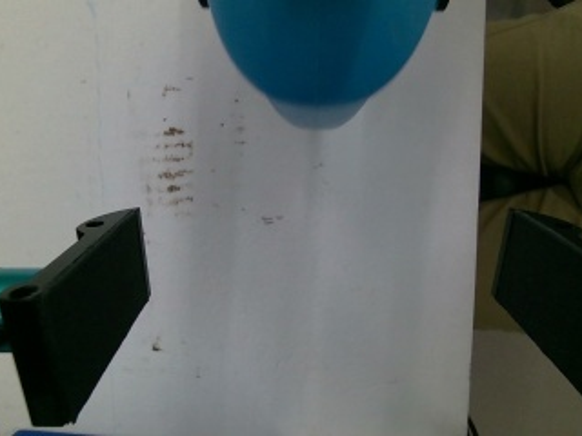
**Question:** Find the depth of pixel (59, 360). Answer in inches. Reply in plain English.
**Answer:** Roughly 2.6 inches from the viewpoint.

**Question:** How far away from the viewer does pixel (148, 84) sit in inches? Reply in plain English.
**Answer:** I'd say 12.4 inches.

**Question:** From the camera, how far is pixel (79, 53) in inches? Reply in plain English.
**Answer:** Roughly 12.4 inches from the viewpoint.

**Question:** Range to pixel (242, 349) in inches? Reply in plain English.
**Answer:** Looks like 13.0 inches.

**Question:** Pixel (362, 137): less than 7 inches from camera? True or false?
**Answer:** false

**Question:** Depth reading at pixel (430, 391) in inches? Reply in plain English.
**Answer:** Looks like 12.7 inches.

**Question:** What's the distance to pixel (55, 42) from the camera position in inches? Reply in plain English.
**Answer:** Depth: 12.4 inches.

